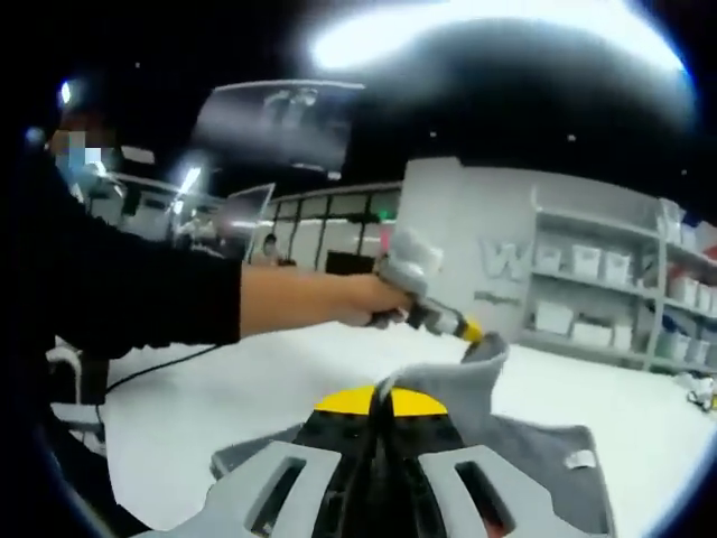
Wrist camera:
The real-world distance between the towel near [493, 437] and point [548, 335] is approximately 196.0 centimetres.
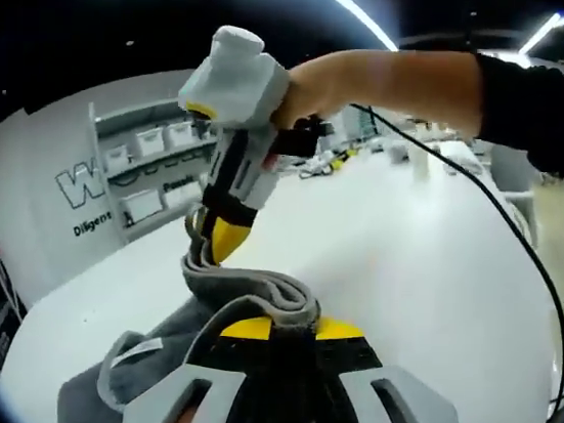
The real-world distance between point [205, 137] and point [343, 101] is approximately 270.4 centimetres.
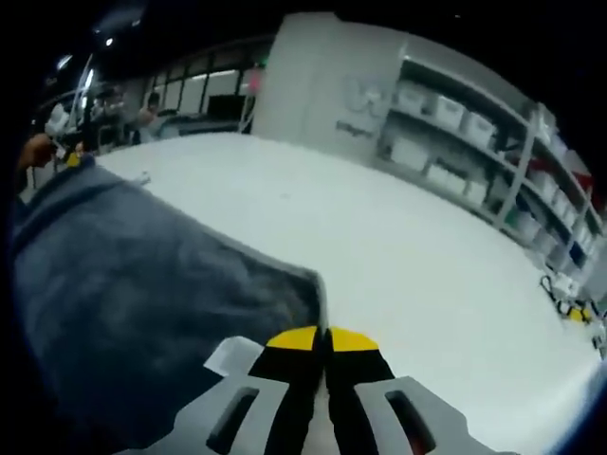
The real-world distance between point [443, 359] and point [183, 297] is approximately 19.8 centimetres.
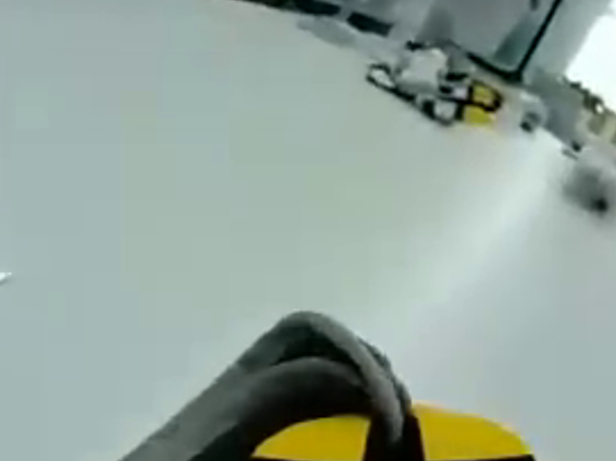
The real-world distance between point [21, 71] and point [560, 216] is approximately 68.4 centimetres.
